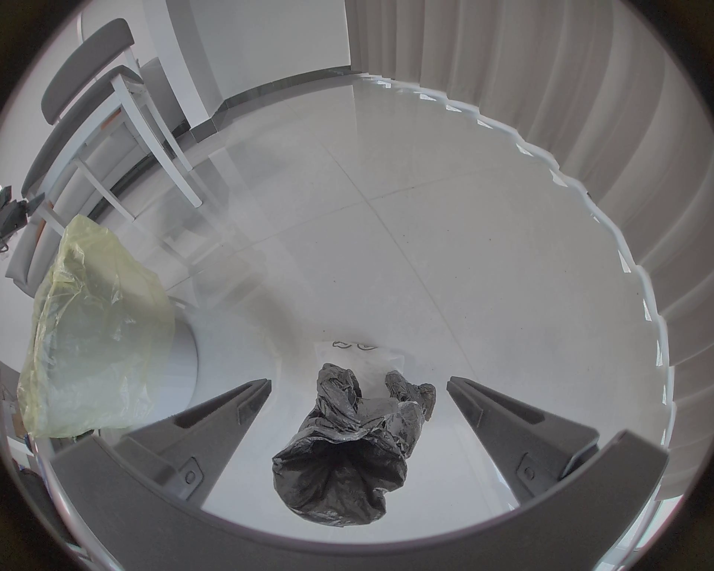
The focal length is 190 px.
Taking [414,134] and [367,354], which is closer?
[367,354]

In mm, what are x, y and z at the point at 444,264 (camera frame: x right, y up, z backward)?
(141, 34, -292)

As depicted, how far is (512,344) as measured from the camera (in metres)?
0.228

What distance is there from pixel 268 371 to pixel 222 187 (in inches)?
21.02

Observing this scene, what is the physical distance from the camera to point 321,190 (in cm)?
39.0

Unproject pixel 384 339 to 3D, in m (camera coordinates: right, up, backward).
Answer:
(0.037, -0.072, -0.250)

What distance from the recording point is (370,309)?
0.270 meters

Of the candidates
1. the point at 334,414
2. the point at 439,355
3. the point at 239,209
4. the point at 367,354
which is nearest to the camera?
the point at 334,414

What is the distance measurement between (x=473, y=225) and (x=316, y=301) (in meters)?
0.317

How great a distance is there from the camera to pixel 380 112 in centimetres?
61.2

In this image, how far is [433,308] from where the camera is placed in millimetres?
263

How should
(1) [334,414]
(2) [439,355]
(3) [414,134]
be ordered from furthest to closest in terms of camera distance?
(3) [414,134] → (2) [439,355] → (1) [334,414]

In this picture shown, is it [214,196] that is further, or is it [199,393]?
[214,196]

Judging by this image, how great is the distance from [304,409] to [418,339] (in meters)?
0.177

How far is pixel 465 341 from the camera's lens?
239 millimetres

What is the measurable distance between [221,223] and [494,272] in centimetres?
57.1

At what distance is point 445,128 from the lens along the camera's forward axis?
0.528 meters

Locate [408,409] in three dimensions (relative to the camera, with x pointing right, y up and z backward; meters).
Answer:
(0.039, -0.093, -0.128)

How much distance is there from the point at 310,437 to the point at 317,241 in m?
0.300

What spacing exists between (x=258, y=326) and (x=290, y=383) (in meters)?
0.100

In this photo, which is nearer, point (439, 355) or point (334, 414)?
point (334, 414)

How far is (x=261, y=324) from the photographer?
271 millimetres

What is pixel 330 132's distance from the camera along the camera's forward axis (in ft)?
1.760
